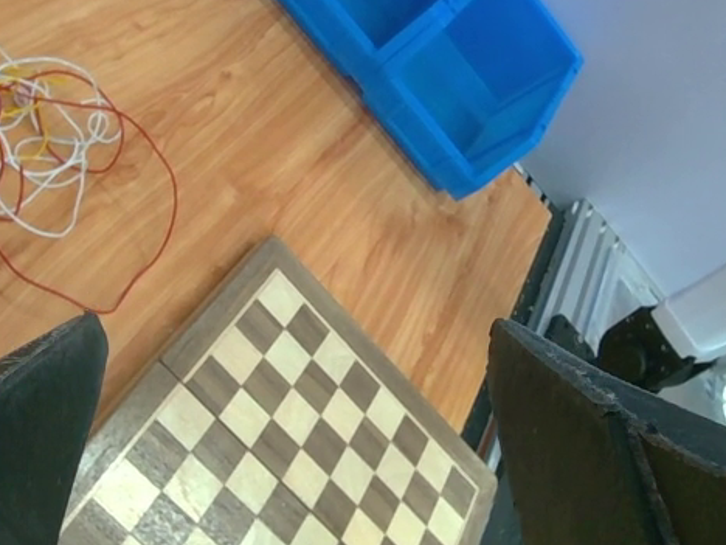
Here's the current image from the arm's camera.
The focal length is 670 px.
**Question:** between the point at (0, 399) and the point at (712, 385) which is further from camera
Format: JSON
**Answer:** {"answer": "point at (712, 385)"}

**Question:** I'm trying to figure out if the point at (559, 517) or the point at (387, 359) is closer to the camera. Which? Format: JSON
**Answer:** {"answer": "point at (559, 517)"}

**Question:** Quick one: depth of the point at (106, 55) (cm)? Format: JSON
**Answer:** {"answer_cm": 49.4}

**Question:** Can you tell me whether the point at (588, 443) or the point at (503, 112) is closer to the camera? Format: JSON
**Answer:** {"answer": "point at (588, 443)"}

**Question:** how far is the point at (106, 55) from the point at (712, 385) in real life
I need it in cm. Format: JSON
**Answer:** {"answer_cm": 85.0}

